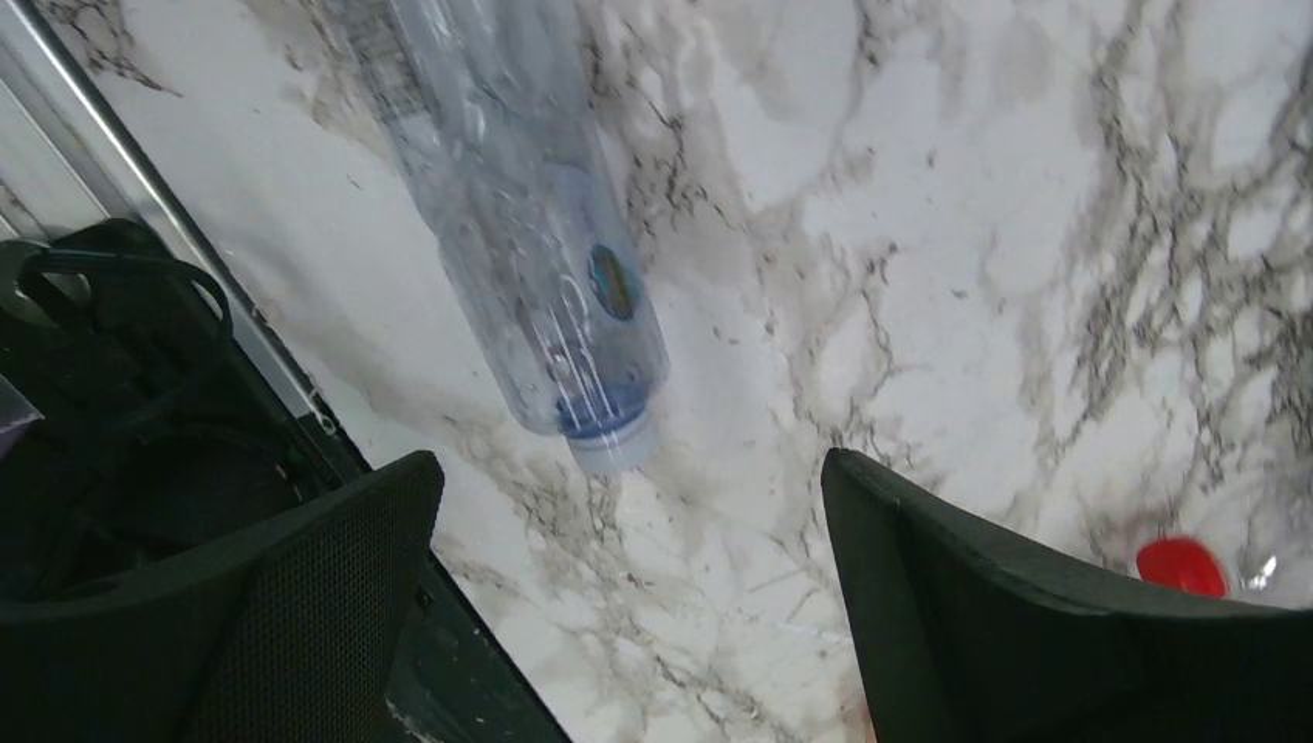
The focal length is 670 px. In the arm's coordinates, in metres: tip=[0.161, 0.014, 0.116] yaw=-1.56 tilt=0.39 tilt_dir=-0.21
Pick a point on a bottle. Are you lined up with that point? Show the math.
Bottle: pixel (471, 73)
Where the gripper would land: (612, 289)
Offset right in the image ≈ -0.041 m
Offset up in the image ≈ 0.072 m
Image right, in the arm's axes = (cos(yaw), sin(yaw)) = (cos(-1.56), sin(-1.56)) = (0.011, -1.000)
Image up, in the arm's axes = (-sin(yaw), cos(yaw)) = (1.000, 0.011)
Move = offset right × image right + offset up × image up = -0.041 × (0.011, -1.000) + 0.072 × (1.000, 0.011) = (0.072, 0.042) m
Goal = tip + move = (0.161, 0.014) + (0.072, 0.042) = (0.233, 0.056) m
Distance to move = √(0.072² + 0.042²) = 0.083 m
Lined up (within 0.02 m)? 0.083 ≥ 0.02, so no
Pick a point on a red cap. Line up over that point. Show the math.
Red cap: pixel (1179, 565)
Where the gripper would land: (612, 289)
Offset right in the image ≈ 0.246 m
Offset up in the image ≈ -0.124 m
Image right, in the arm's axes = (cos(yaw), sin(yaw)) = (cos(-1.56), sin(-1.56)) = (0.011, -1.000)
Image up, in the arm's axes = (-sin(yaw), cos(yaw)) = (1.000, 0.011)
Move = offset right × image right + offset up × image up = 0.246 × (0.011, -1.000) + (-0.124) × (1.000, 0.011) = (-0.121, -0.247) m
Goal = tip + move = (0.161, 0.014) + (-0.121, -0.247) = (0.040, -0.233) m
Distance to move = √((-0.121)² + (-0.247)²) = 0.275 m
Lined up before moving (within 0.02 m)? 0.275 ≥ 0.02, so no
